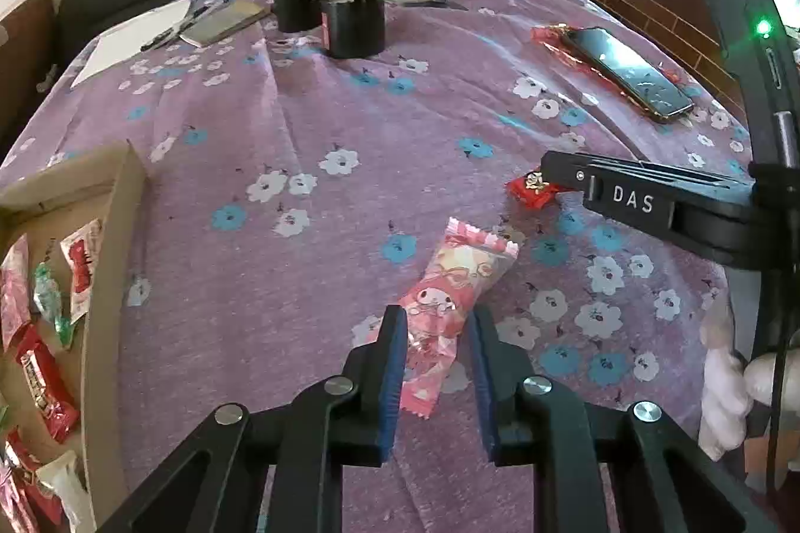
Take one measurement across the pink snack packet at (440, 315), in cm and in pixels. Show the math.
Actual span ≈ 2.9 cm
Edges: (404, 295), (462, 327)
Span in the image = sqrt((462 - 404)^2 + (327 - 295)^2) = 66 px
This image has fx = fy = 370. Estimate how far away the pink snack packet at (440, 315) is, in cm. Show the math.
Distance from the camera = focal length * actual span / span in the image = 370 * 2.9 / 66 = 16.3 cm
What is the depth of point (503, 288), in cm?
17.9
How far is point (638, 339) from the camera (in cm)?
16.3
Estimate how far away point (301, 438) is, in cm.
5.8
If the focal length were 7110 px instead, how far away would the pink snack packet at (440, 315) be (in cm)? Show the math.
Distance from the camera = focal length * actual span / span in the image = 7110 * 2.9 / 66 = 312.4 cm
